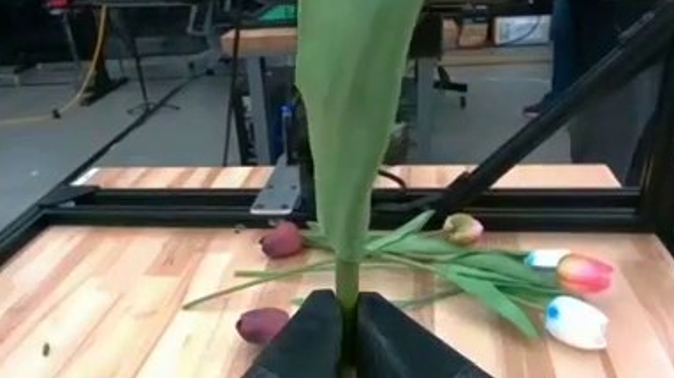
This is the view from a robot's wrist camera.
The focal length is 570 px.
Q1. Please give distance of the spot at pixel x=0, y=20 from the spot at pixel x=428, y=210. Use inches. Digits only.
A1. 206.1

Q2. Find the depth of the spot at pixel x=294, y=301. Use inches. Digits only.
A2. 21.2

Q3. Determine the distance from the spot at pixel x=467, y=333 to the spot at pixel x=435, y=359. Use inches. Digits only.
A3. 17.2

Q4. I'd like the distance from the camera to the spot at pixel x=6, y=27. Use inches. Digits only.
A4. 186.5

Q5. Depth to the spot at pixel x=0, y=20, please. Use inches. Digits only.
A5. 185.2

Q6. Identify the one closer to the camera: the spot at pixel x=467, y=333 or the spot at pixel x=428, y=210.
A6. spot at pixel x=467, y=333

